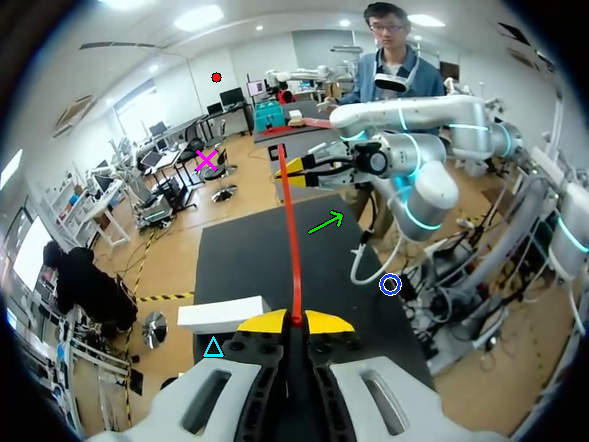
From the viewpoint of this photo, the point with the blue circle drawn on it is 57 cm away.
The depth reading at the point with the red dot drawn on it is 342 cm.
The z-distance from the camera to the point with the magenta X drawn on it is 349 cm.
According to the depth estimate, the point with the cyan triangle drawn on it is 50 cm from the camera.
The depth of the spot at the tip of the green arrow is 81 cm.
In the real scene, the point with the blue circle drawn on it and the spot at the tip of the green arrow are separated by 36 cm, point to point.
